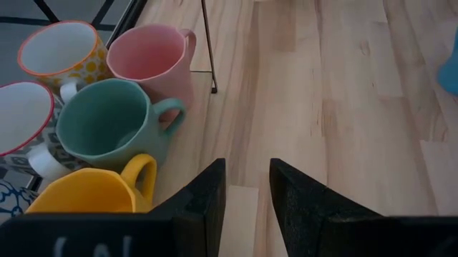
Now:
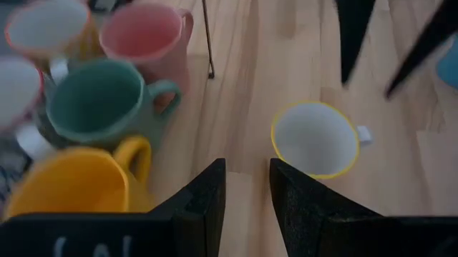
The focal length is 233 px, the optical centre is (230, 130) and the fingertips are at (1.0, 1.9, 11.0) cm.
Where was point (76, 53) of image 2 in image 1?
[84, 75]
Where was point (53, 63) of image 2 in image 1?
[63, 86]
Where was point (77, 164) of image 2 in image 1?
[85, 183]
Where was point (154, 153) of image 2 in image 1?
[159, 169]
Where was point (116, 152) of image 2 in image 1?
[122, 169]
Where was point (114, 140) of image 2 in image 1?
[121, 159]
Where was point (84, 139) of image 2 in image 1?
[92, 158]
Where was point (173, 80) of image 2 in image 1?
[177, 97]
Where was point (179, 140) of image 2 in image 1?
[183, 156]
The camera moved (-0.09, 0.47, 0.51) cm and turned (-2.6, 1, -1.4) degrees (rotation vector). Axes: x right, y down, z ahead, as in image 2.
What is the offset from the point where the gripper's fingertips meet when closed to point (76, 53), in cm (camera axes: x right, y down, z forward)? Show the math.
Same point in image 1: (84, 75)
Lens distortion: small
Corrected for the turn = (84, 75) rotated by (2.6, -1, 1.4) degrees = (78, 59)
Disparity in y = 59 - 53 = 6 px, too small to triangulate
Estimated depth: about 24.0 cm
Right of the camera: about -16.2 cm
Down from the camera: about -8.1 cm
Offset = (right, down, depth) - fingertips = (-16.2, -8.1, 24.0) - (1.0, 1.9, 11.0) = (-17.2, -10.0, 13.0) cm
Is that point where the fingertips would close? no
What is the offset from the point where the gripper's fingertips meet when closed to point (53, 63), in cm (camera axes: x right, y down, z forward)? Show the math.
Same point in image 1: (63, 86)
Lens distortion: small
Corrected for the turn = (63, 86) rotated by (2.6, -1, 1.4) degrees = (56, 70)
Disparity in y = 70 - 63 = 7 px, too small to triangulate
Estimated depth: about 23.1 cm
Right of the camera: about -17.9 cm
Down from the camera: about -6.8 cm
Offset = (right, down, depth) - fingertips = (-17.9, -6.8, 23.1) - (1.0, 1.9, 11.0) = (-18.9, -8.7, 12.1) cm
Is that point where the fingertips would close? no
